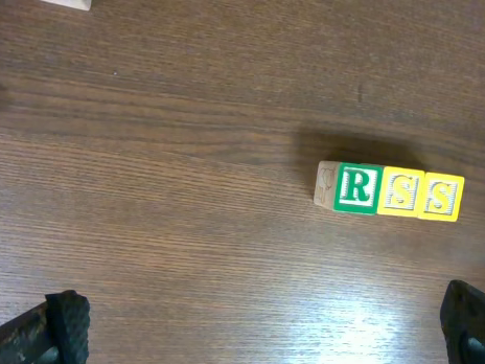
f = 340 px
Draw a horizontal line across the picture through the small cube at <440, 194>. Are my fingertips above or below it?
Below.
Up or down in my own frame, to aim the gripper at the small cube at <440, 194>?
Down.
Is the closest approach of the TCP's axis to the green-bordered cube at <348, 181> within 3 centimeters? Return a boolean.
False
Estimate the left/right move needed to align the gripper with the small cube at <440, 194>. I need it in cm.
Right: 12.2 centimeters.
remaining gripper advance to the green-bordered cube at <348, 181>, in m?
About 0.116 meters.
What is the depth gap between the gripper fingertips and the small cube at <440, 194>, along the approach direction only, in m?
About 0.126 meters.
